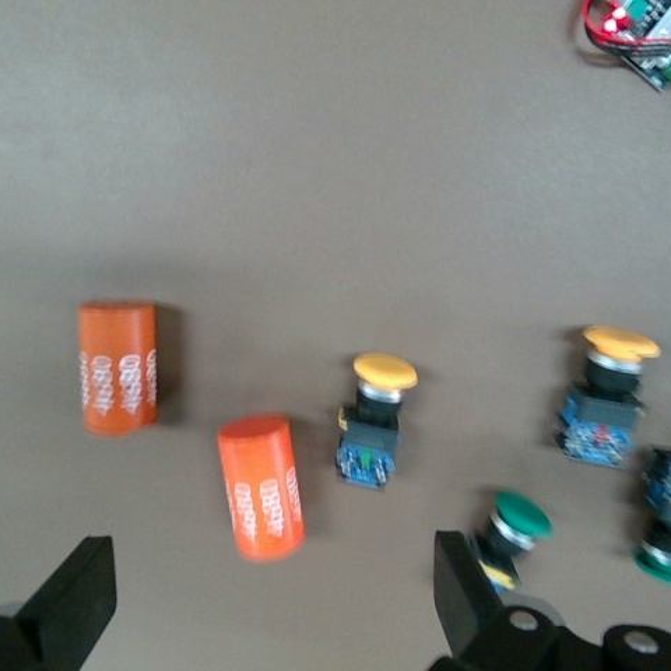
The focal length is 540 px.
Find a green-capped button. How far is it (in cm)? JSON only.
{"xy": [520, 513], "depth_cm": 33.6}
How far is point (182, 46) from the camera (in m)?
0.318
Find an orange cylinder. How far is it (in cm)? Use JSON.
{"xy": [119, 385], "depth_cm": 33.3}
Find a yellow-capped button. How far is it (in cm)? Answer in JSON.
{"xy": [383, 371], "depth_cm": 32.6}
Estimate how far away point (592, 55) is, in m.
0.295
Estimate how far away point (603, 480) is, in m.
0.354
